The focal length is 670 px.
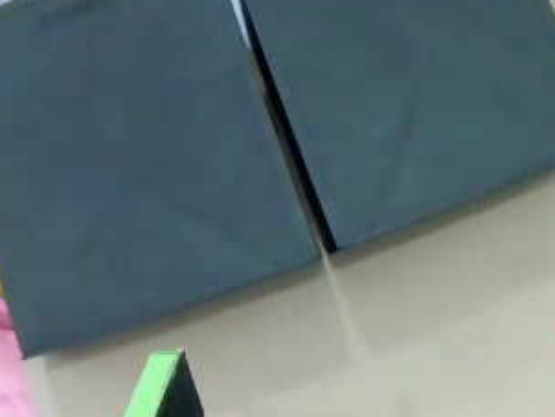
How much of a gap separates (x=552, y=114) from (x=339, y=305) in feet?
0.68

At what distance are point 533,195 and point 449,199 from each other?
101mm

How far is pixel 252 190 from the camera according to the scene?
0.44 m

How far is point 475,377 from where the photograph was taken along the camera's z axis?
447 millimetres

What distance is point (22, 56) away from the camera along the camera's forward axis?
0.46 meters

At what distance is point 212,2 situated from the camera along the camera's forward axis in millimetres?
455

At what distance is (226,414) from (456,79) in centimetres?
28.6

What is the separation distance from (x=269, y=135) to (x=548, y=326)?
0.24 m

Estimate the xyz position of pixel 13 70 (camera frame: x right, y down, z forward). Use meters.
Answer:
(-0.195, -0.097, 0.456)

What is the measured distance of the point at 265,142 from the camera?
441mm

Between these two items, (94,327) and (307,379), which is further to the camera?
(307,379)

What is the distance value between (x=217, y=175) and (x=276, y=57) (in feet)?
0.30

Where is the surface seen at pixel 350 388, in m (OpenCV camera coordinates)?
(0.049, 0.127, 0.456)

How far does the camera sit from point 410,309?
470 millimetres

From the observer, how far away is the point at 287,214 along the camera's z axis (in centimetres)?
43.5

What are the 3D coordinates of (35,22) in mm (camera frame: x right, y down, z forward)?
(-182, -133, 460)

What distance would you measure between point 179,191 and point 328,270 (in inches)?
4.97

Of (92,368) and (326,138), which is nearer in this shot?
(326,138)

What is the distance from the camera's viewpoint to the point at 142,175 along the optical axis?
1.453ft

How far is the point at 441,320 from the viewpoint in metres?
0.47
